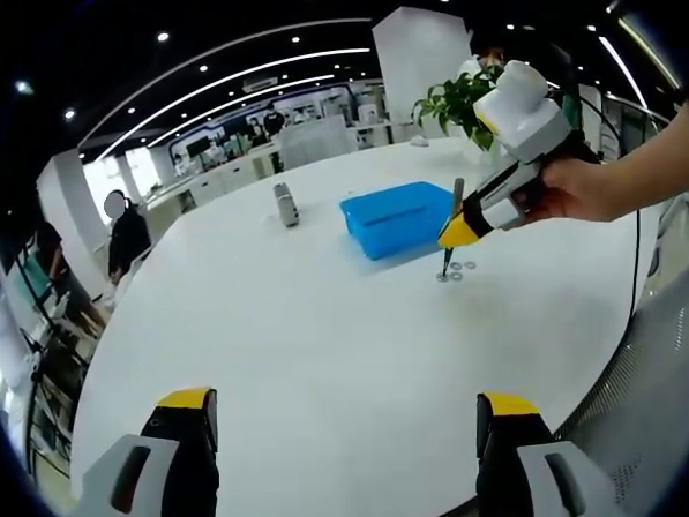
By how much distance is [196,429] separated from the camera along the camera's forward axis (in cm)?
5.7

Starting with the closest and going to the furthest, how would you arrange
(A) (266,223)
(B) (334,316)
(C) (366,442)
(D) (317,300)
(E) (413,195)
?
(C) (366,442)
(B) (334,316)
(D) (317,300)
(E) (413,195)
(A) (266,223)

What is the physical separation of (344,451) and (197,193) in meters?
2.74

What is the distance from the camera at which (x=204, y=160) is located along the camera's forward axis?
4.09 m

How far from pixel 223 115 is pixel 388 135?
3.78 meters

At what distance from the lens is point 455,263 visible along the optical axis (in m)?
0.30

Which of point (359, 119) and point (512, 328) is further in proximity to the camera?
point (359, 119)

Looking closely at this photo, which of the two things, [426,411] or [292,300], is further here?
[292,300]

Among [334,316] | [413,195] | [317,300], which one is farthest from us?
[413,195]

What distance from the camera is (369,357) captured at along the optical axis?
21.5cm

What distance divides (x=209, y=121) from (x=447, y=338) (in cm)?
611.2

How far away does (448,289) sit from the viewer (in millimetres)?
263

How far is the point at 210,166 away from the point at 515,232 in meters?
5.24

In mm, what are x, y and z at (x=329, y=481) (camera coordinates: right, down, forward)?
(-12, 164, 124)

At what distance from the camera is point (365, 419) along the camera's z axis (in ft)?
0.54

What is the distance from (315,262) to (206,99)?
5.57 m

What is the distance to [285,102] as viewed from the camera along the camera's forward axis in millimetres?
4470

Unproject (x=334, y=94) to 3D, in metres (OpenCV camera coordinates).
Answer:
(-0.252, -3.741, 4.620)

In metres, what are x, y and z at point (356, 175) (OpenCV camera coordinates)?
(0.034, -0.253, 0.716)

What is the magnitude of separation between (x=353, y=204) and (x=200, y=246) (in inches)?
16.50

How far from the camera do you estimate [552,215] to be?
0.596ft

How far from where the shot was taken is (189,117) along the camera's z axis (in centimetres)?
402.0

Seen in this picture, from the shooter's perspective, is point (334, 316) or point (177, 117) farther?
point (177, 117)
